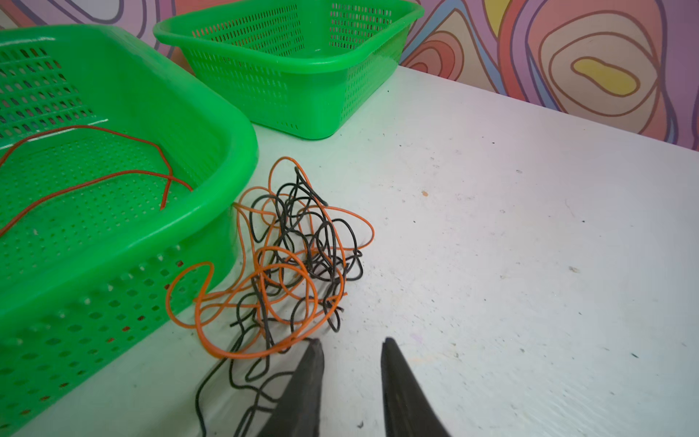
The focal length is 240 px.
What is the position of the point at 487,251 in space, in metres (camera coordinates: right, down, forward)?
(0.119, 0.030, 0.212)

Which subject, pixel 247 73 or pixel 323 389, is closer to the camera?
pixel 323 389

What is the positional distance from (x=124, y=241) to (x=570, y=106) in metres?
0.62

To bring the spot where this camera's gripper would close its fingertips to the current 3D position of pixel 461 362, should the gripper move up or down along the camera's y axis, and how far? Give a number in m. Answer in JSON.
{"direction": "down", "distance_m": 0.037}

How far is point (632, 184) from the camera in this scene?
279mm

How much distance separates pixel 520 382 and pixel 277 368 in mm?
149

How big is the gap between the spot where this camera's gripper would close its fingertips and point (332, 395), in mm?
67

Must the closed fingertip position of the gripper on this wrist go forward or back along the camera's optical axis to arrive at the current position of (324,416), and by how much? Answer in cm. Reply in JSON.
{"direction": "forward", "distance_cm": 4.0}

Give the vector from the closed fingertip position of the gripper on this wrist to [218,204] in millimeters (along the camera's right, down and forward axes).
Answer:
(-59, -55, 13)

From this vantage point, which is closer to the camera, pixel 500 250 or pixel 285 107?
pixel 500 250

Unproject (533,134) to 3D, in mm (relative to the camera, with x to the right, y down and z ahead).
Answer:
(257, -106, 345)

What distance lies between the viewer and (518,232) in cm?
22.7

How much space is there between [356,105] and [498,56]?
12.75 inches

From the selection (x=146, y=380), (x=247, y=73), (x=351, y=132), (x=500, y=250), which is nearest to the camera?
(x=146, y=380)

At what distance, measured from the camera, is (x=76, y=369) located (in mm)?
123

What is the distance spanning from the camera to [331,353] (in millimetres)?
155

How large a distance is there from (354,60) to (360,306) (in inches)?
8.40

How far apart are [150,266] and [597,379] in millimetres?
262

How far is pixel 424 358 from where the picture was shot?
0.16 m

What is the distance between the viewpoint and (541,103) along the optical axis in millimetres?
460

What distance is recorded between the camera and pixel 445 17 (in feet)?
1.57

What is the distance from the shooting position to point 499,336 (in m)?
0.17

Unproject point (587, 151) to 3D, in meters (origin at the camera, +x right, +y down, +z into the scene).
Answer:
(0.311, -0.079, 0.321)

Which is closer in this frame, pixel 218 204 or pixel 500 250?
pixel 218 204

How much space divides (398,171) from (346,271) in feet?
0.46

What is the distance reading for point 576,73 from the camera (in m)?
0.41

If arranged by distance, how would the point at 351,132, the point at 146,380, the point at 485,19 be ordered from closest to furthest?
the point at 146,380, the point at 351,132, the point at 485,19
